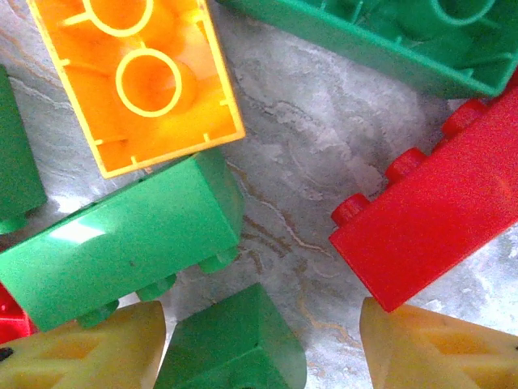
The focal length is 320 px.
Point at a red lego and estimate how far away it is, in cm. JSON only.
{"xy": [448, 200], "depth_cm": 6.1}
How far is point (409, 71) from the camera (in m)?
0.071
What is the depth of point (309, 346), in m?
0.106
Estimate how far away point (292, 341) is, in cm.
9.8
